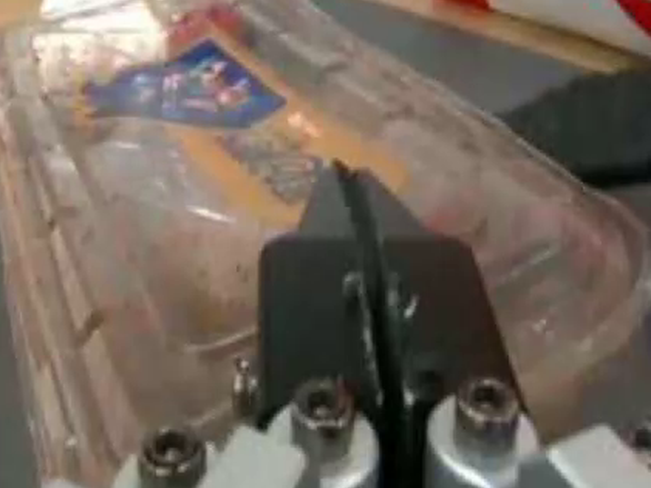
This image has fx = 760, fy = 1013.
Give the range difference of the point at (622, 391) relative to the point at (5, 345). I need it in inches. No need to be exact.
-1 inch
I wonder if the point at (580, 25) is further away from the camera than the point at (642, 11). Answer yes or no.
yes
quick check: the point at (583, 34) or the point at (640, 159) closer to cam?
the point at (640, 159)
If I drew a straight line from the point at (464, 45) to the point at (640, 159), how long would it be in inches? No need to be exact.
8 inches
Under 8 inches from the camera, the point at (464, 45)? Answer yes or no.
no
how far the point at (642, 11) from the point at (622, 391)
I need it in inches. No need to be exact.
7 inches
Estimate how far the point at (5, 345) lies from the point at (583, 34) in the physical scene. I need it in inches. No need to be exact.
11 inches
